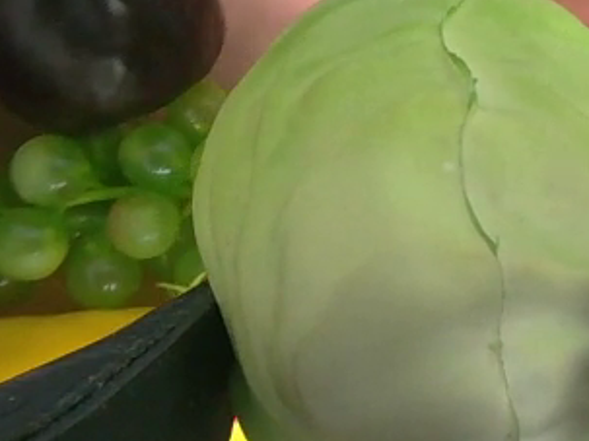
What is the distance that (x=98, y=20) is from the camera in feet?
0.683

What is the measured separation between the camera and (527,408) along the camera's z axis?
99 mm

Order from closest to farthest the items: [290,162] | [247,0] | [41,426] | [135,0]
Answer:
[41,426] < [290,162] < [135,0] < [247,0]

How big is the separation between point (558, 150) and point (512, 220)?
0.48 inches

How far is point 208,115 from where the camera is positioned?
238mm

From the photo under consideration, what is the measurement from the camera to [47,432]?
0.287ft

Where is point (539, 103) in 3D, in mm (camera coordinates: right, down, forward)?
(32, -15, 105)

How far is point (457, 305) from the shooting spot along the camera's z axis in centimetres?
9.8

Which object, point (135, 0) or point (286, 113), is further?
point (135, 0)

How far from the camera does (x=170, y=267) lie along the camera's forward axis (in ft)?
0.763

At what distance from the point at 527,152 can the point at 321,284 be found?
3.0 cm

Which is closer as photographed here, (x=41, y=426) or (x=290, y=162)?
(x=41, y=426)

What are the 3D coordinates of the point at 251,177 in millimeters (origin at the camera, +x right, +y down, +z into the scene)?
(-5, -6, 116)

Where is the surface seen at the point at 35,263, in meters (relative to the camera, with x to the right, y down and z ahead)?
(-0.062, 0.010, 0.225)

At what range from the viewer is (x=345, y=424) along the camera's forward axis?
0.105 m

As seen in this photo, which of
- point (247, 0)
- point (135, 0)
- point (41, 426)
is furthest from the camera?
point (247, 0)

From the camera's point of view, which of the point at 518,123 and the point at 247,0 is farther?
the point at 247,0

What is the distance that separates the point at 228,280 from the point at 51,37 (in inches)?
4.50

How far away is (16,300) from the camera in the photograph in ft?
0.784

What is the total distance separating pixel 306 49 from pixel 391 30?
0.043 feet

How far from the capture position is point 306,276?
0.105 m

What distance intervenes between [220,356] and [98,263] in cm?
10.3
